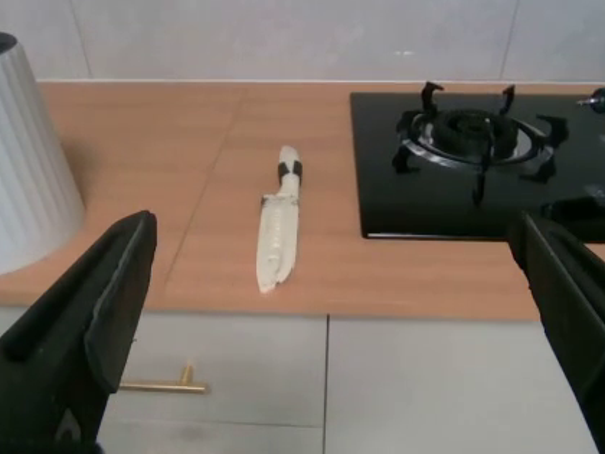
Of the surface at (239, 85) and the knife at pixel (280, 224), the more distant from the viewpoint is the surface at (239, 85).
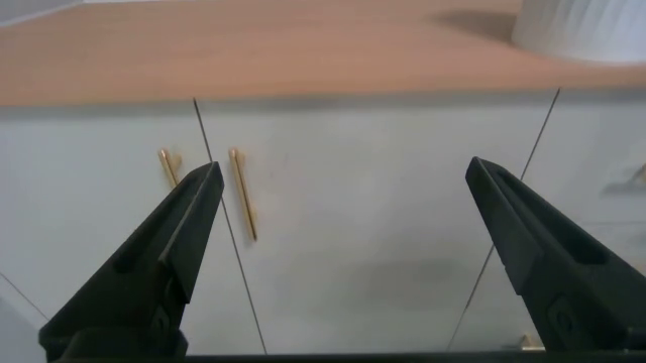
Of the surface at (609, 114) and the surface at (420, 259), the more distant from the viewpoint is the surface at (420, 259).
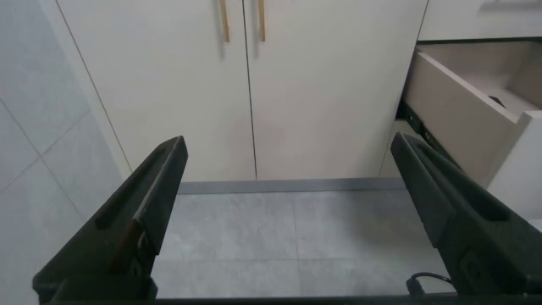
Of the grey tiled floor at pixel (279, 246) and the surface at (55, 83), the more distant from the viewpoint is the grey tiled floor at pixel (279, 246).
